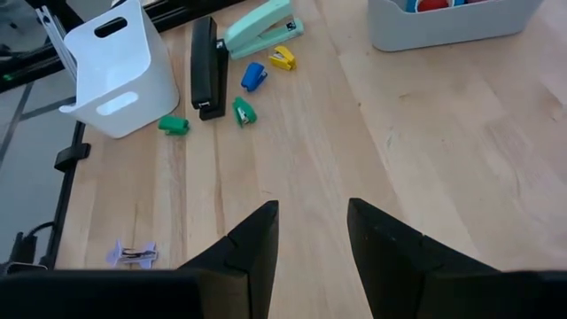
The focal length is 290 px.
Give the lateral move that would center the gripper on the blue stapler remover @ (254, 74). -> left by 52 mm
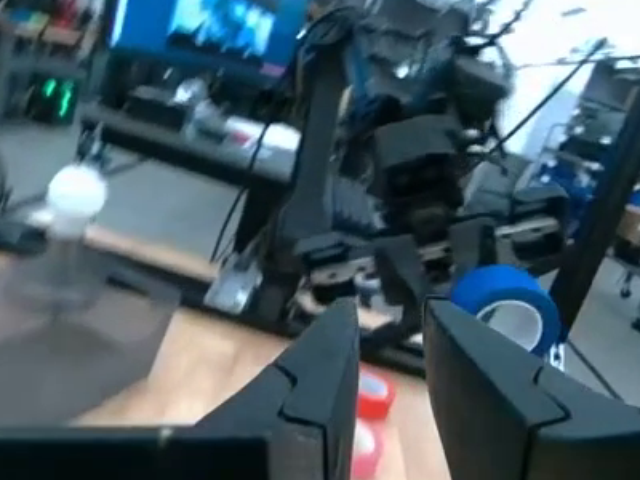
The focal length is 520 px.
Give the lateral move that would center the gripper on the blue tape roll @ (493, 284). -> right by 73 mm
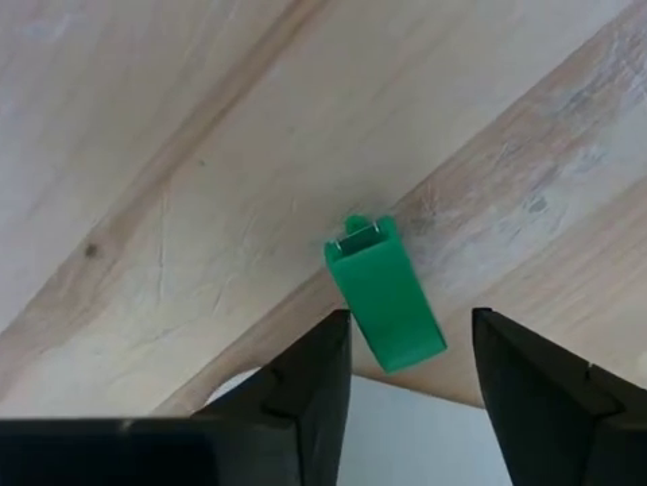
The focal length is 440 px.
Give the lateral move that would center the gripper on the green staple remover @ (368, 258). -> left by 10 mm
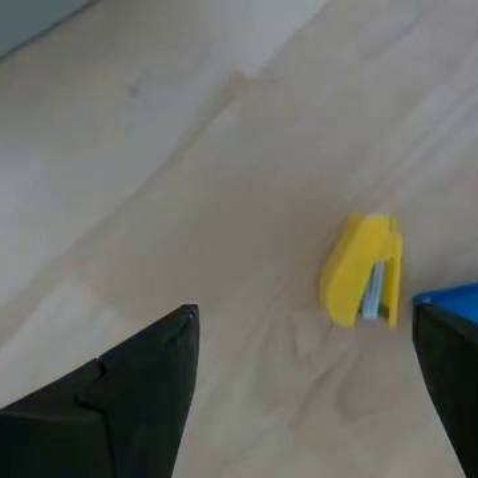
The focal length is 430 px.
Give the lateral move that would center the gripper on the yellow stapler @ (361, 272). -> right by 21 mm
